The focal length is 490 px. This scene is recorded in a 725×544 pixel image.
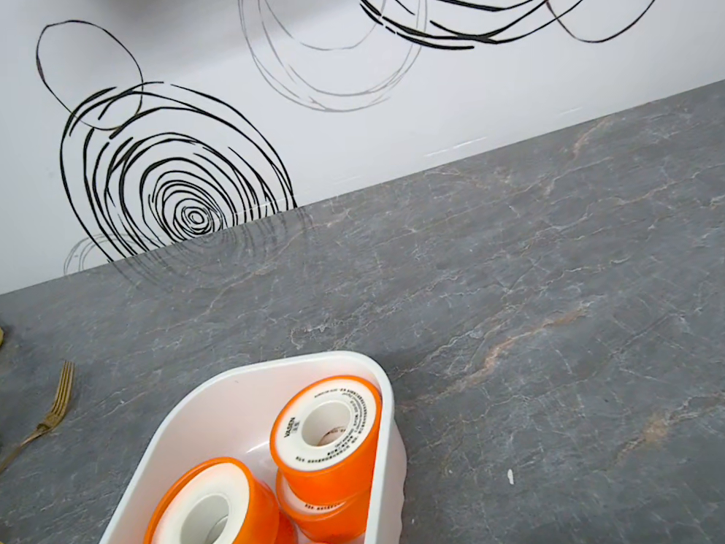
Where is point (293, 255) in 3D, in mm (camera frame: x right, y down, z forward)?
(-75, -14, 559)

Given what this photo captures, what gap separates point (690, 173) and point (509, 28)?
0.772 ft

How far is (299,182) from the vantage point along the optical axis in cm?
65.4

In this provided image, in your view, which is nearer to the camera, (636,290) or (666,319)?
(666,319)

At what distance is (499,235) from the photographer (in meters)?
0.444

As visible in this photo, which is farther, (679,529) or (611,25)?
(611,25)

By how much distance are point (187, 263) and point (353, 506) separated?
44.9 centimetres

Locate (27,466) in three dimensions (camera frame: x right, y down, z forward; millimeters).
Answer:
(-302, 167, 459)

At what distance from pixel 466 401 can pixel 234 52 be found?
0.458 meters

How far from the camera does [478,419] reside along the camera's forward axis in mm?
311

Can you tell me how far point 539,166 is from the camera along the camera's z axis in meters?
0.502

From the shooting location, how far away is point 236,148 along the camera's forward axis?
0.645 m

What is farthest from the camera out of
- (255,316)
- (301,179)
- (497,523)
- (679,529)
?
(301,179)

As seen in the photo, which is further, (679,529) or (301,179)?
(301,179)

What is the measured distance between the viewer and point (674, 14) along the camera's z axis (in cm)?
49.3

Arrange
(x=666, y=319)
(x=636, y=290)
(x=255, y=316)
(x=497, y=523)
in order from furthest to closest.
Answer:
(x=255, y=316) > (x=636, y=290) > (x=666, y=319) > (x=497, y=523)

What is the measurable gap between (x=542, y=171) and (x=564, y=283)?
0.161 meters

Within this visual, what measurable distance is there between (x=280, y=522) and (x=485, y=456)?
127 millimetres

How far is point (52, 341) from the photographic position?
2.051 feet

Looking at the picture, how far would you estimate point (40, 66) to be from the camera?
24.76 inches

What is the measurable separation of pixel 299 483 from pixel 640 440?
0.633 feet

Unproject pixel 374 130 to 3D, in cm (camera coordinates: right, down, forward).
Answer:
(1.8, -15.6, 60.2)

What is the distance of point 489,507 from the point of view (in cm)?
26.6
